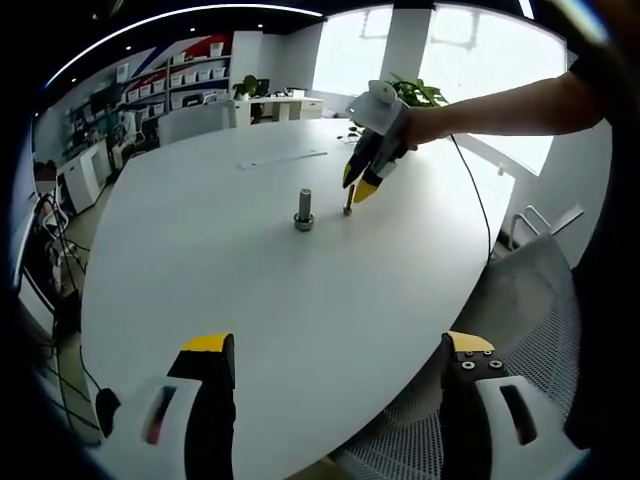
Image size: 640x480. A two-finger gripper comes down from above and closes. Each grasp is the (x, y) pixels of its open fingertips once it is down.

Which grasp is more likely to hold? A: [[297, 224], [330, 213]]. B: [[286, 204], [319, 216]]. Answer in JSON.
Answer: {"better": "B", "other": "misses"}

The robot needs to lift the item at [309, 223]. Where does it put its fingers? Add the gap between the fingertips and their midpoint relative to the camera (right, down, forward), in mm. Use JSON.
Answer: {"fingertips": [[287, 212], [321, 204]], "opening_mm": 61, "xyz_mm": [-44, -58, 335]}

